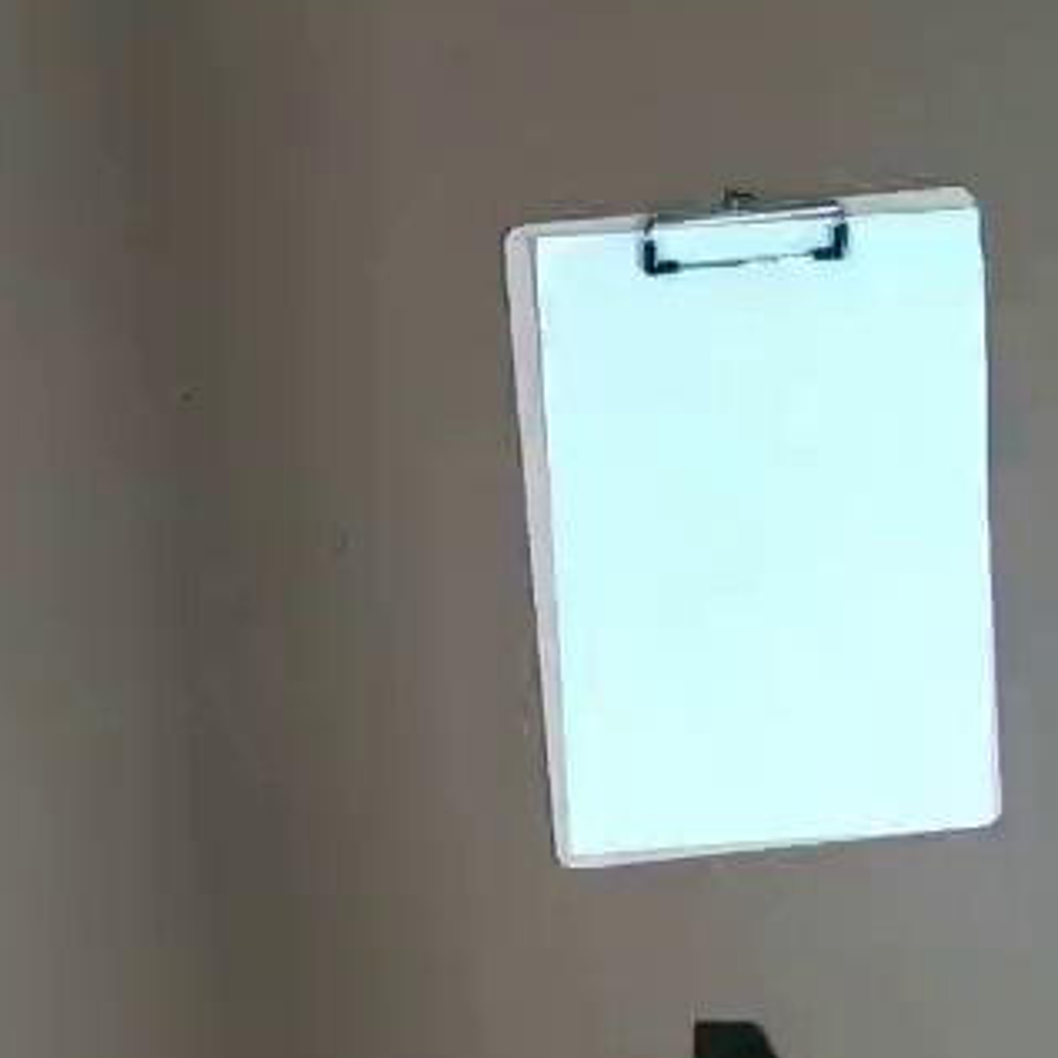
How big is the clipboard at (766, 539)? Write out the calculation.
Physical span ~ 31.3 cm
Opposite edges: (739, 194), (791, 846)
Apparent span = sqrt((791 - 739)**2 + (846 - 194)**2) = 654 px
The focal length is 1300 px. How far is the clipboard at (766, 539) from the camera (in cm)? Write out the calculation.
Distance from the camera = focal length * physical span / apparent span = 1300 * 31.3 / 654 = 62.2 cm
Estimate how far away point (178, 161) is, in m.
0.59
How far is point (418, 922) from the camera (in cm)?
63.2
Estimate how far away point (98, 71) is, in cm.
58.7
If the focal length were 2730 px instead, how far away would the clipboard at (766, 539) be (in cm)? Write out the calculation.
Distance from the camera = focal length * physical span / apparent span = 2730 * 31.3 / 654 = 130.7 cm
